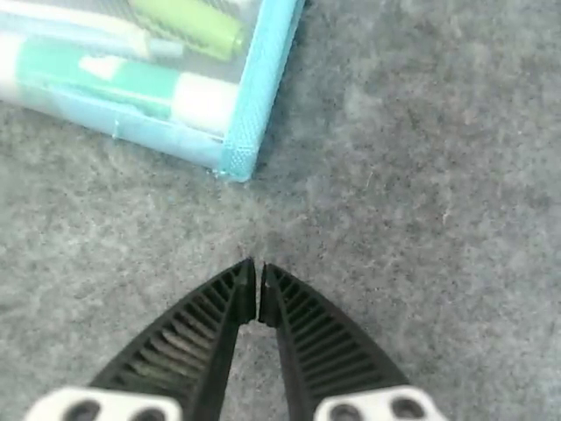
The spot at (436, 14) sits 0.15 m from the camera.
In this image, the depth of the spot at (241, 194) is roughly 0.14 m.
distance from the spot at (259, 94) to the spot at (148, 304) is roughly 0.08 m
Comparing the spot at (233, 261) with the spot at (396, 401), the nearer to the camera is the spot at (396, 401).
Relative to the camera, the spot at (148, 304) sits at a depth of 0.13 m.
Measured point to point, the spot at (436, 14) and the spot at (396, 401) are 0.14 m apart.
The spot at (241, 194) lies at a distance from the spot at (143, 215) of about 0.03 m.
